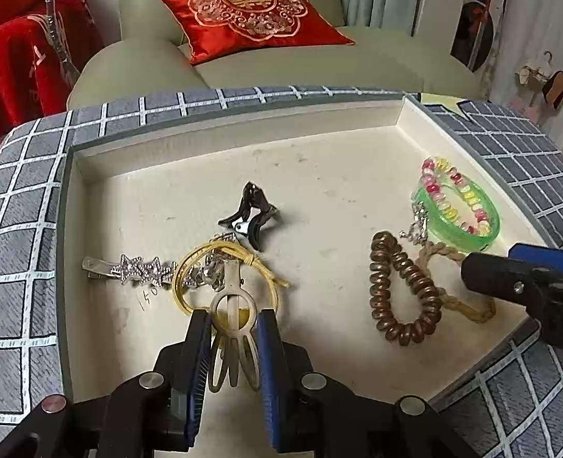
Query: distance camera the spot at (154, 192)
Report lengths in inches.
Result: 7.7 in.
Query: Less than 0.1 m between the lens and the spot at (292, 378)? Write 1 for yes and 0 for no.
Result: 1
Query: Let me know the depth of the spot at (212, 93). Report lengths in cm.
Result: 29.9 cm.
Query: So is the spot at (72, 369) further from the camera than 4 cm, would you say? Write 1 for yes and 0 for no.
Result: 1
